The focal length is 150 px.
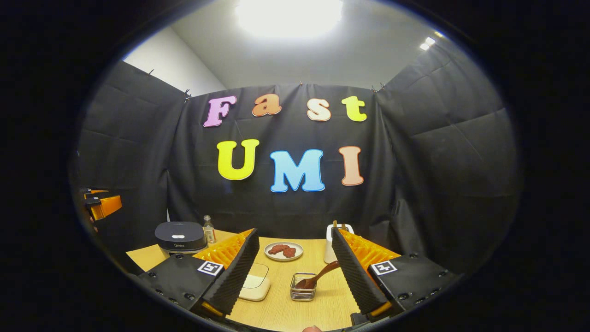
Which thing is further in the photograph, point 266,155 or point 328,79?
point 328,79

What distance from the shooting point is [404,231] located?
693mm

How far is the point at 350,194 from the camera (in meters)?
0.982

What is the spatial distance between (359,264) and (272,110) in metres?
1.211

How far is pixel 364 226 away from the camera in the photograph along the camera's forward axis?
975mm

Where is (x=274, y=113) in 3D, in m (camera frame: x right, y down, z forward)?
(-0.172, -0.509, 1.084)

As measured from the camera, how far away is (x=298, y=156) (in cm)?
102.1

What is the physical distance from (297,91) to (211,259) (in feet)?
4.536

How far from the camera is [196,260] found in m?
0.060

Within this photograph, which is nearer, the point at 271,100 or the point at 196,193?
the point at 196,193

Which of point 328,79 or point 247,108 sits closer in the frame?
point 247,108

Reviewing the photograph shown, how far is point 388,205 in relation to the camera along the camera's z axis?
0.910 metres

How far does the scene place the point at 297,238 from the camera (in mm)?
928

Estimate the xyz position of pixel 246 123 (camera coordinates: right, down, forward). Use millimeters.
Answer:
(-388, -411, 1066)

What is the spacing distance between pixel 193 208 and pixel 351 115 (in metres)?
1.553

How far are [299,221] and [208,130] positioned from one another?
3.578ft

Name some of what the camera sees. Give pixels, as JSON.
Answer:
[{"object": "white holder", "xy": [329, 251]}, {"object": "container", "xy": [254, 282]}]

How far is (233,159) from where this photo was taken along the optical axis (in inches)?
39.44
